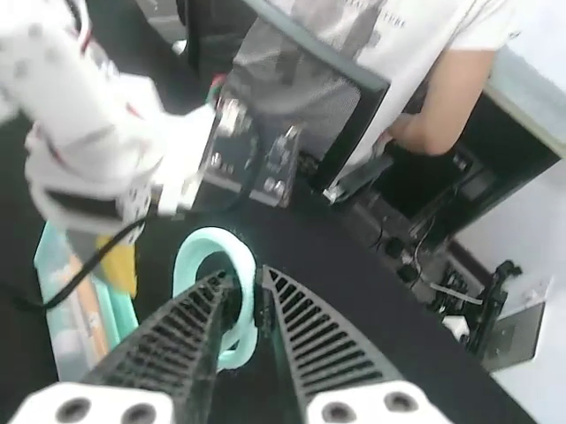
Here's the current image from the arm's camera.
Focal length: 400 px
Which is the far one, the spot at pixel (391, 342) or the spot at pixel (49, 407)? the spot at pixel (391, 342)
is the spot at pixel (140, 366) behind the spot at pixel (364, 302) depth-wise no
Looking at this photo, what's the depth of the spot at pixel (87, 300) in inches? roughly 14.6 inches
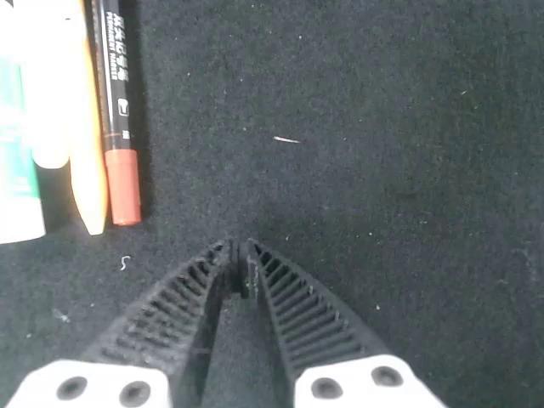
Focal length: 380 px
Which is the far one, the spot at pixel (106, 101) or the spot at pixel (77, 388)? the spot at pixel (106, 101)
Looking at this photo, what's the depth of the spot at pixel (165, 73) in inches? roughly 5.7 inches
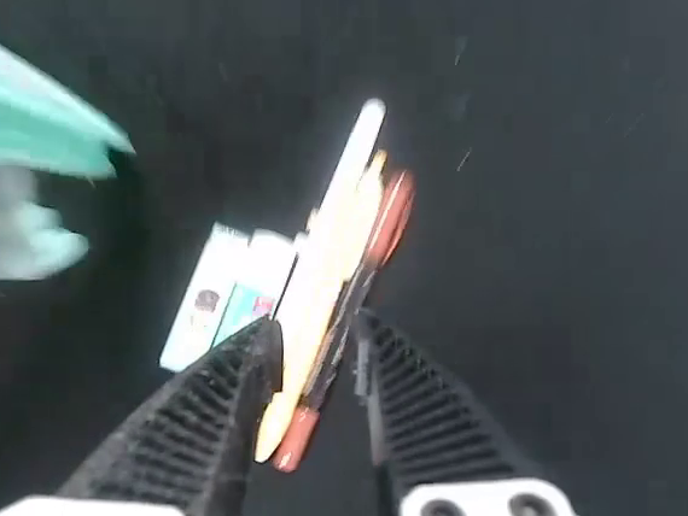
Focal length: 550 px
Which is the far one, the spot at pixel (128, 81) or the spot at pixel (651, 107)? the spot at pixel (651, 107)
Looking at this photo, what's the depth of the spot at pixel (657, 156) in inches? roughly 11.6 inches
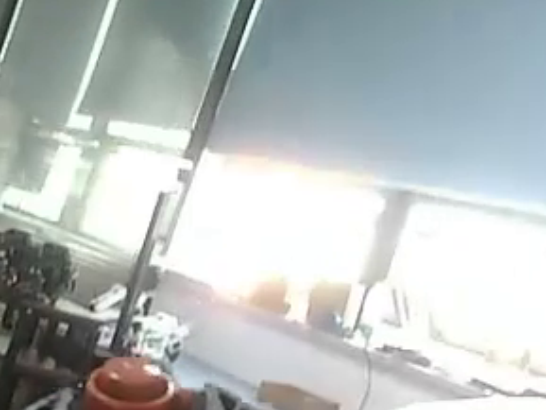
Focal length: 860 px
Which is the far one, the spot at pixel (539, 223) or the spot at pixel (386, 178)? the spot at pixel (386, 178)
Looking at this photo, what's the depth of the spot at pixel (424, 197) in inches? roughly 96.1 inches
